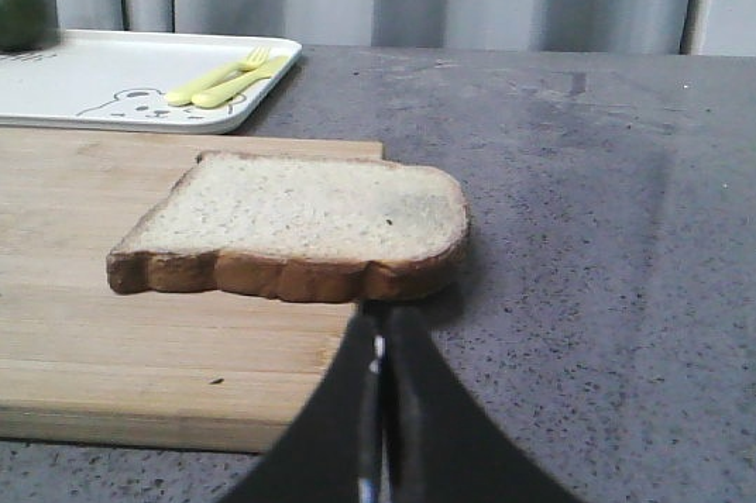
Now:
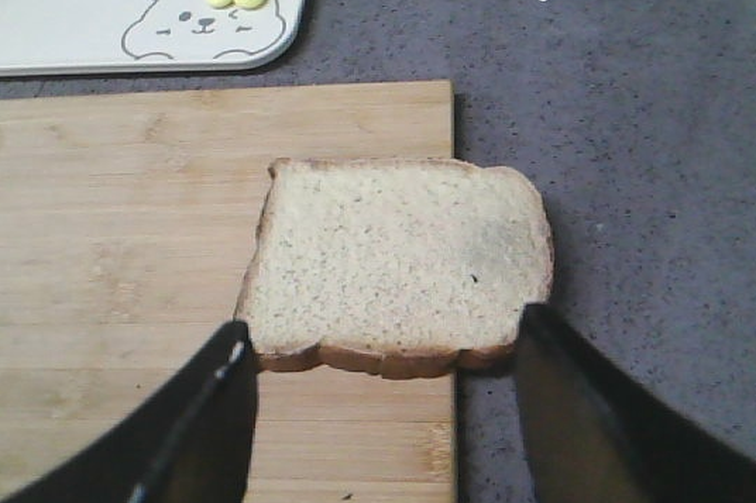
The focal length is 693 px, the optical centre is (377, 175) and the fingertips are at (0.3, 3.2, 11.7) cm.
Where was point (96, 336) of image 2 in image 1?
out of view
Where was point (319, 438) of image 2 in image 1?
[197, 339]
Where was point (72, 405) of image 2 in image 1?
out of view
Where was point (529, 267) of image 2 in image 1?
[445, 220]
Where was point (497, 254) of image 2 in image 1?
[414, 211]
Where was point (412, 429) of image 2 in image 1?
[306, 336]
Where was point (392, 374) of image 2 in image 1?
[292, 293]
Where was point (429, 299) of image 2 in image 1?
[341, 231]
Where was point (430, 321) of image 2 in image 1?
[340, 244]
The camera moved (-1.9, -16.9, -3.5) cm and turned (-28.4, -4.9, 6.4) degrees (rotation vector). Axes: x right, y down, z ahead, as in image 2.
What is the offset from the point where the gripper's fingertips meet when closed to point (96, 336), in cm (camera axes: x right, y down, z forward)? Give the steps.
Match in image 1: out of view, so can't triangulate
Depth ~ 32.7 cm
Right of the camera = (x - centre x) * depth / focal length = (96 - 377) * 32.7 / 693 = -13.3 cm
Down from the camera = (y - centre y) * depth / focal length = (336 - 175) * 32.7 / 693 = 7.6 cm
Offset = (right, down, depth) - fingertips = (-13.3, 7.6, 32.7) - (0.3, 3.2, 11.7) = (-13.6, 4.4, 21.0) cm
Between the fingers? no
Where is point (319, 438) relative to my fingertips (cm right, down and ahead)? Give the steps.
Match in image 1: (197, 339)
Lens distortion: small
With the camera's turn undone = (197, 339) rotated by (28.4, 4.9, -6.4) degrees = (259, 5)
Disparity in y = 5 - 438 = -433 px
Pixels from centre = 5 - 175 = -170 px
Depth = (focal length * move down - pixels from centre * move ahead) / disparity = (693 * (-16.9) - (-170) * (-3.5)) / (-433) = (-11711.7 - 595) / (-433) = -12306.7 / (-433) = 28.4 cm
Right of the camera = (x - centre x) * depth / focal length = (319 - 377) * 28.4 / 693 = -2.4 cm
Down from the camera = (y - centre y) * depth / focal length = (438 - 175) * 28.4 / 693 = 10.8 cm
Offset = (right, down, depth) - fingertips = (-2.4, 10.8, 28.4) - (0.3, 3.2, 11.7) = (-2.7, 7.6, 16.7) cm
Between the fingers? no
